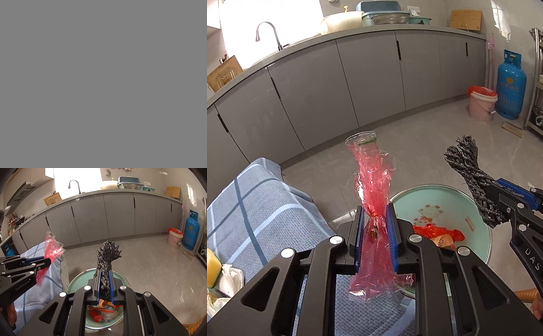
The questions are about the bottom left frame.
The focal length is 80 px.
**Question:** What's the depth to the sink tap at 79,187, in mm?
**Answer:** About 1010 mm from the camera.

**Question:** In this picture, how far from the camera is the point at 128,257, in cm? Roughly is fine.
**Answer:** I'd say 91 cm.

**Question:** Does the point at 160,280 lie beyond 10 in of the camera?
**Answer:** yes

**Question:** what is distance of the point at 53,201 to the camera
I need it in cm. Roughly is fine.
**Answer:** That's 103 cm.

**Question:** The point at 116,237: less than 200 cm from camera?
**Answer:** yes

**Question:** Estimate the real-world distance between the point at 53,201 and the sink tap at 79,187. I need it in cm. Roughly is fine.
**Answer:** I'd say 54 cm.

